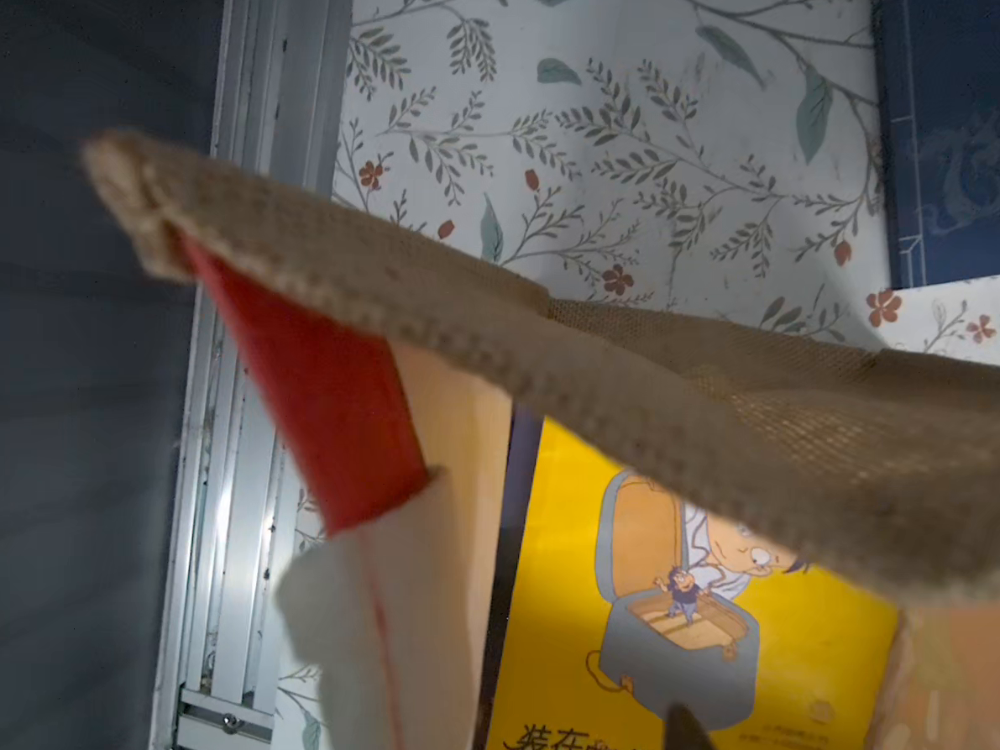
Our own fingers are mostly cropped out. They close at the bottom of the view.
Prompt: lateral offset of the yellow book @ (662, 609) from the end effector's fingertips. Use millimetres.
Response: Laterally, the yellow book @ (662, 609) lies away from the gripper tips by 46 mm to the right.

Prompt: Forward gap along the gripper's axis between gripper tips and the yellow book @ (662, 609)? Use millimetres.
Response: The forward distance from the fingertips along the tool axis to the yellow book @ (662, 609) is 109 mm.

